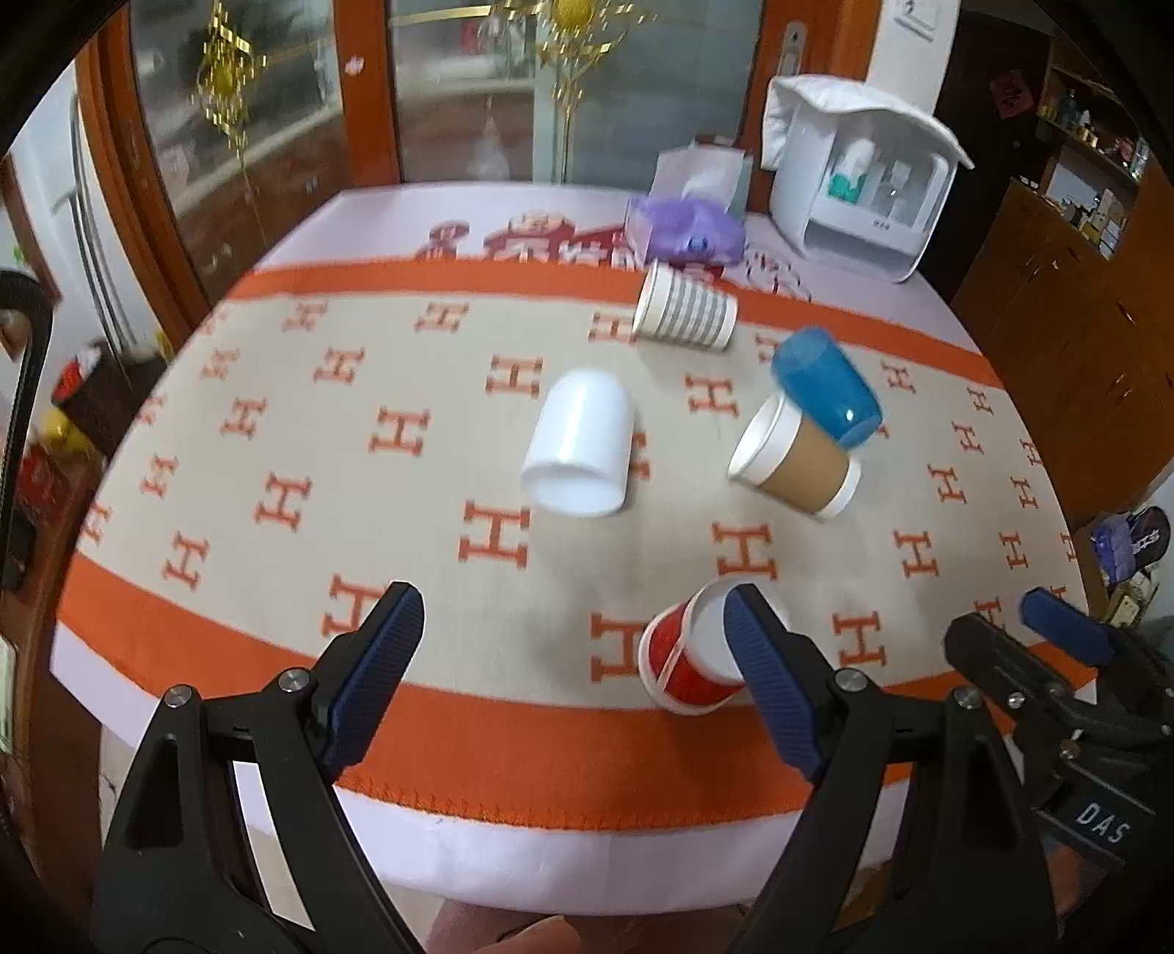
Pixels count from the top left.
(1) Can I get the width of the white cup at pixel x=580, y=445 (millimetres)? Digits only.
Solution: 65
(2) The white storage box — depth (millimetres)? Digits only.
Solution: 455
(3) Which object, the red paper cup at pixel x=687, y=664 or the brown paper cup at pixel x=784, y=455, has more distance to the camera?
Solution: brown paper cup
